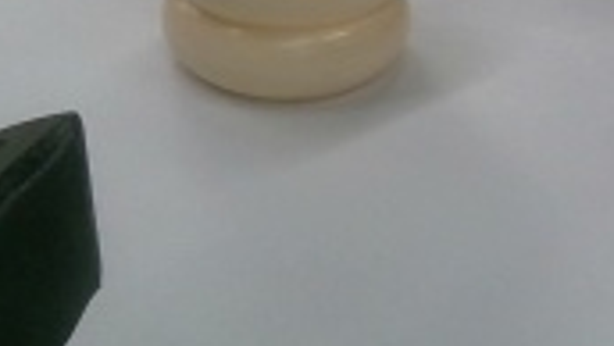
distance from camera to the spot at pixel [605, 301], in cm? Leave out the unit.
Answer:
22.7
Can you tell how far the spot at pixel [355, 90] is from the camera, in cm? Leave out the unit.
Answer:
31.3
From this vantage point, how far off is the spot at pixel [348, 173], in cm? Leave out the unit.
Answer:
27.4
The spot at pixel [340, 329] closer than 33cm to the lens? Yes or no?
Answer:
yes
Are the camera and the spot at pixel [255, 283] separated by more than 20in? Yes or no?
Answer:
no
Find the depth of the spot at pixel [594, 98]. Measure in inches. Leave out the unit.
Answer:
12.2
